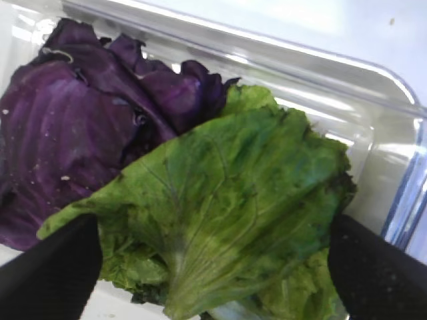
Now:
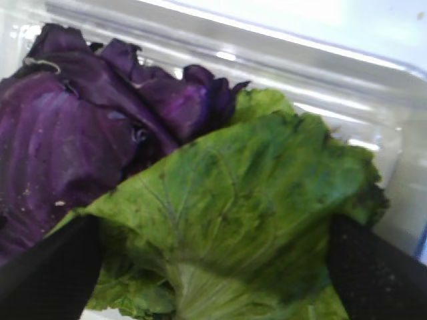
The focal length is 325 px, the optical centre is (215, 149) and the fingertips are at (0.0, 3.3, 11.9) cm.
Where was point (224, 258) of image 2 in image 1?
[213, 234]
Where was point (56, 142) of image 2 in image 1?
[65, 123]
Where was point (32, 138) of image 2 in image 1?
[44, 119]
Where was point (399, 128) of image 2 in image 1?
[371, 125]
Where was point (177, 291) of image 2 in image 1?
[172, 268]
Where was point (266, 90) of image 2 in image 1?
[255, 86]
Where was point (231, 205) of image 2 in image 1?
[221, 185]
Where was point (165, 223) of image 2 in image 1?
[168, 202]
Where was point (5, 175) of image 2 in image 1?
[17, 152]
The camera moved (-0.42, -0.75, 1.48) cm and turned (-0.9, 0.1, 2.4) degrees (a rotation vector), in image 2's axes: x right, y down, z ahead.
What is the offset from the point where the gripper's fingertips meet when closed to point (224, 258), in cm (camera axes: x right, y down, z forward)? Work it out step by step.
In image 1: (213, 234)
Lens distortion: small
With the camera's turn undone = (213, 234) rotated by (0.9, -0.1, -2.4) degrees = (216, 229)
Parallax in y = 229 − 258 = -29 px
Pixels from centre = 229 − 149 = 80 px
Depth = (focal length × move down − pixels from centre × move ahead) / parallax = (325 × (-0.75) − 80 × 1.48) / (-29) = (-243.75 − 118.4) / (-29) = -362.15 / (-29) = 12.5 cm
Right of the camera = (x − centre x) × depth / focal length = (224 − 215) × 12.5 / 325 = 0.3 cm
Down from the camera = (y − centre y) × depth / focal length = (258 − 149) × 12.5 / 325 = 4.2 cm
From the fingertips = (right, down, depth) − fingertips = (0.3, 4.2, 12.5) − (0.0, 3.3, 11.9) = (0.3, 0.9, 0.6) cm
Between the fingers? maybe
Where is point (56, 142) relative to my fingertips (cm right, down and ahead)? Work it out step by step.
In image 1: (65, 123)
Lens distortion: small
With the camera's turn undone = (65, 123) rotated by (0.9, -0.1, -2.4) degrees = (63, 124)
Parallax in y = 124 − 142 = -18 px
Pixels from centre = 124 − 149 = -25 px
Depth = (focal length × move down − pixels from centre × move ahead) / parallax = (325 × (-0.75) − (-25) × 1.48) / (-18) = (-243.75 − (-37)) / (-18) = -206.75 / (-18) = 11.5 cm
Right of the camera = (x − centre x) × depth / focal length = (56 − 215) × 11.5 / 325 = -5.6 cm
Down from the camera = (y − centre y) × depth / focal length = (142 − 149) × 11.5 / 325 = -0.2 cm
From the fingertips = (right, down, depth) − fingertips = (-5.6, -0.2, 11.5) − (0.0, 3.3, 11.9) = (-5.6, -3.5, -0.4) cm
Between the fingers? no
